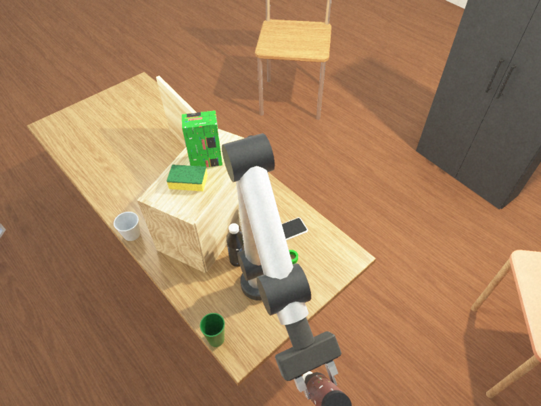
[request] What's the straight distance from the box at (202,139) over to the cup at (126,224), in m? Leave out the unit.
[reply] 0.48
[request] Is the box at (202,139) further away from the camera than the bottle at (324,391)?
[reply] yes
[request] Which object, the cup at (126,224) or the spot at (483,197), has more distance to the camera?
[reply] spot at (483,197)
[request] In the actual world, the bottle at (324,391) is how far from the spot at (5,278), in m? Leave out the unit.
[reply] 1.87
